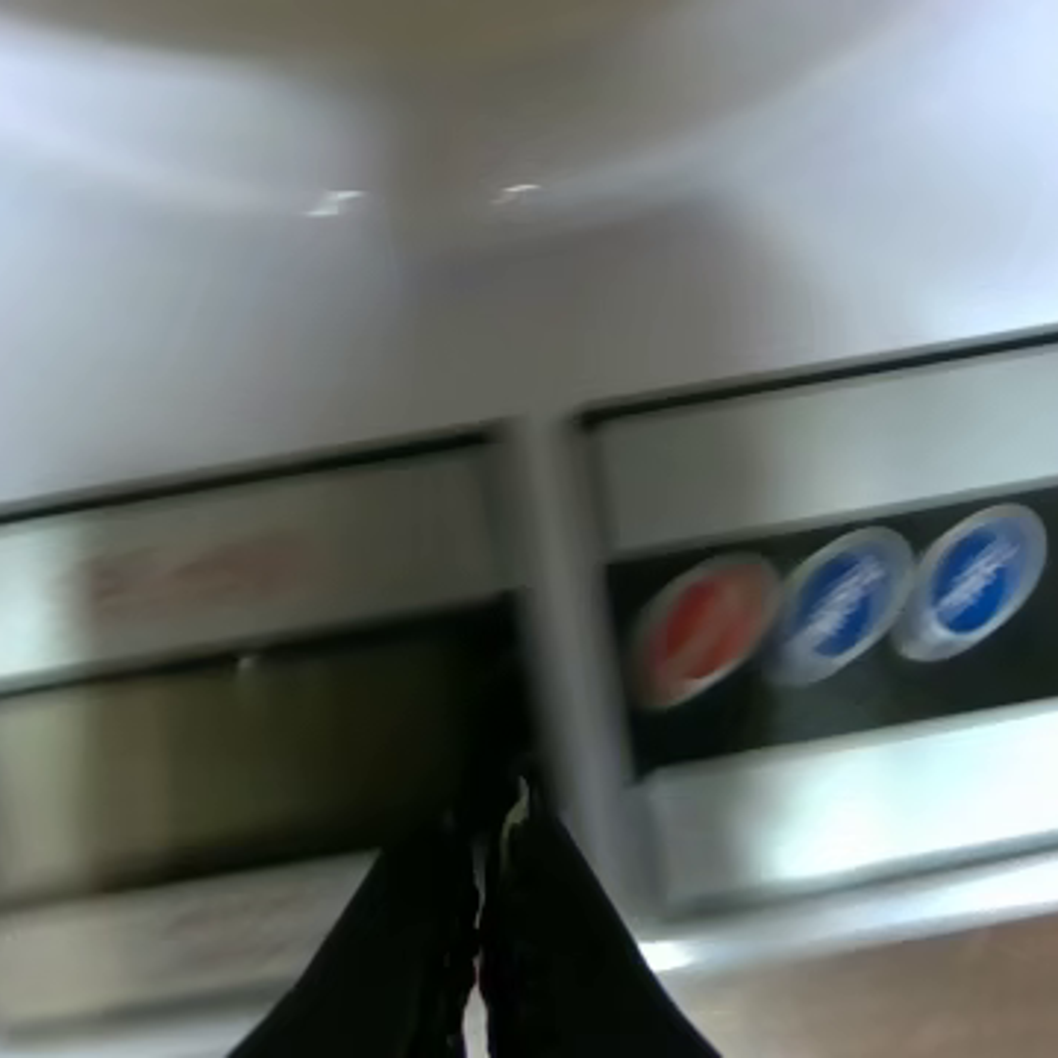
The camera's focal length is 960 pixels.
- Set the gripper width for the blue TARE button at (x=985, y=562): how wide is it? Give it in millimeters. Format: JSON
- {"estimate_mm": 11}
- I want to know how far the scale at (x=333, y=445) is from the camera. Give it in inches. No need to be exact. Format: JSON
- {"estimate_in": 4}
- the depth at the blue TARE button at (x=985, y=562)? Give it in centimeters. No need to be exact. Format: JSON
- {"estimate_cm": 10}
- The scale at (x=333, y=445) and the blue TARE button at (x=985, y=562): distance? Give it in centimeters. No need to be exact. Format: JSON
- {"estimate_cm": 7}
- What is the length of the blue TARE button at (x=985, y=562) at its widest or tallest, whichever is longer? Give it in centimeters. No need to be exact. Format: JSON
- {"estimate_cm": 2}
